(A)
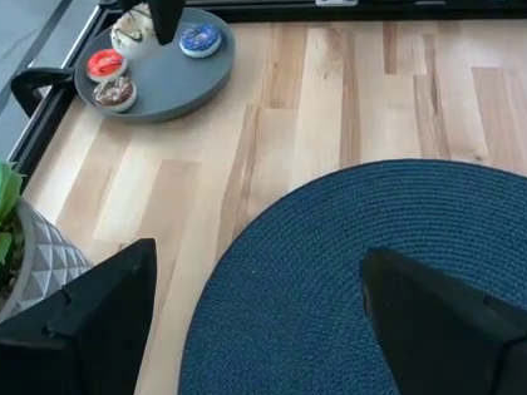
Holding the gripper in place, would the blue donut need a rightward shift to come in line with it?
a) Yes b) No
a) Yes
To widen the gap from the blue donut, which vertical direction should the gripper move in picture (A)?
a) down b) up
a) down
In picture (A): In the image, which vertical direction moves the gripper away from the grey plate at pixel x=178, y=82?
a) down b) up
a) down
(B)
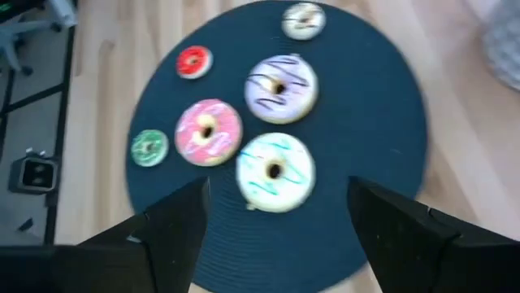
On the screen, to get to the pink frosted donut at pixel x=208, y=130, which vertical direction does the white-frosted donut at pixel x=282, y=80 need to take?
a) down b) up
a) down
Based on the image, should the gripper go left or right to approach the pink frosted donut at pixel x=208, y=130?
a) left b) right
a) left
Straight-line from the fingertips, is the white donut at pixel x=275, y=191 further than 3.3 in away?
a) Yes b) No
a) Yes
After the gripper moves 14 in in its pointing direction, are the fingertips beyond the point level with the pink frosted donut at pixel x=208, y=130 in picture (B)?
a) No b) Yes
b) Yes
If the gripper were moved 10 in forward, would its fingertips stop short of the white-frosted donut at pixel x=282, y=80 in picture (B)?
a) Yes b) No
b) No
